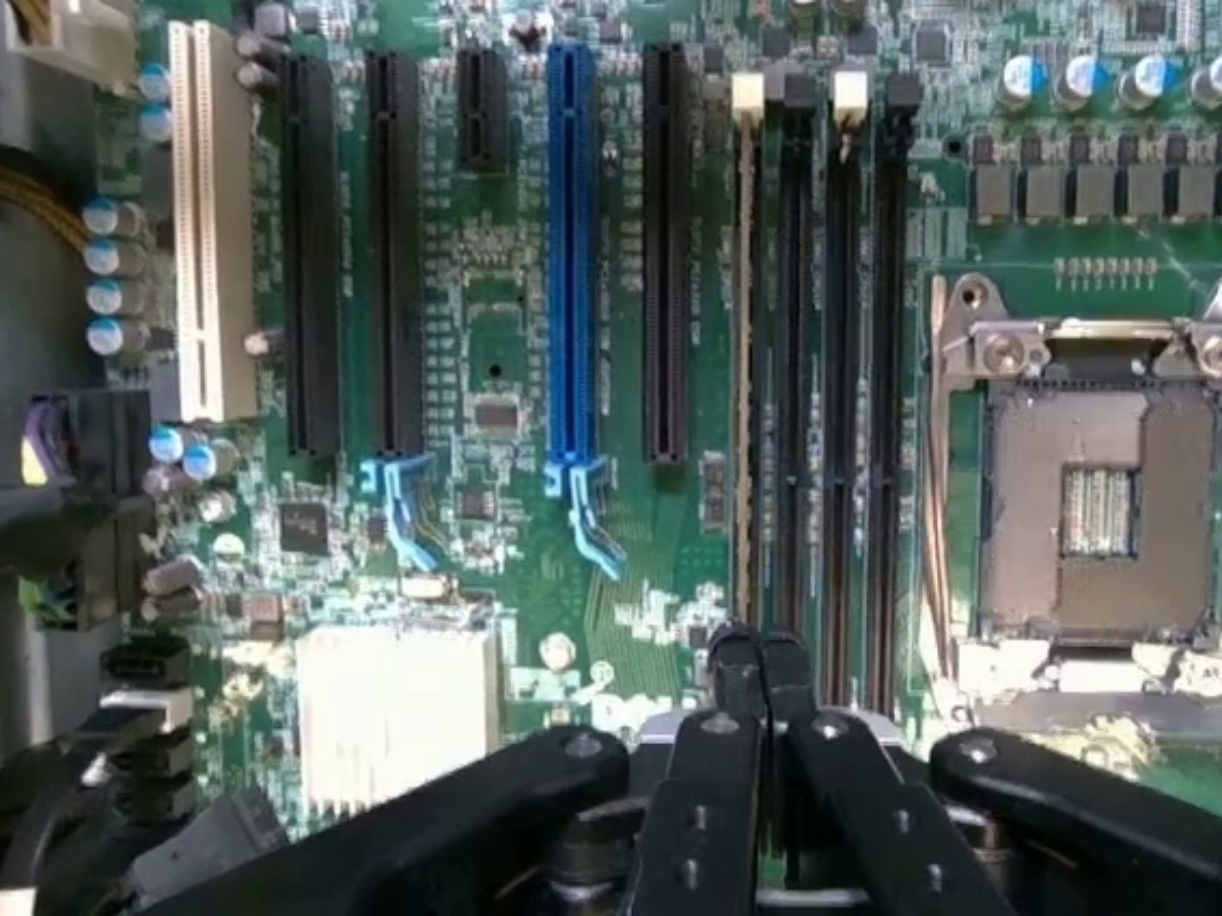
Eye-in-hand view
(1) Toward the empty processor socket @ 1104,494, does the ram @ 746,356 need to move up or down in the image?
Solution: Down
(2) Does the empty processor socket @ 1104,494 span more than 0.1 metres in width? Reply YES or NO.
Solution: NO
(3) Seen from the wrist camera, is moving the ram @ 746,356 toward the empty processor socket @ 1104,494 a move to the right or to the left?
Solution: Right
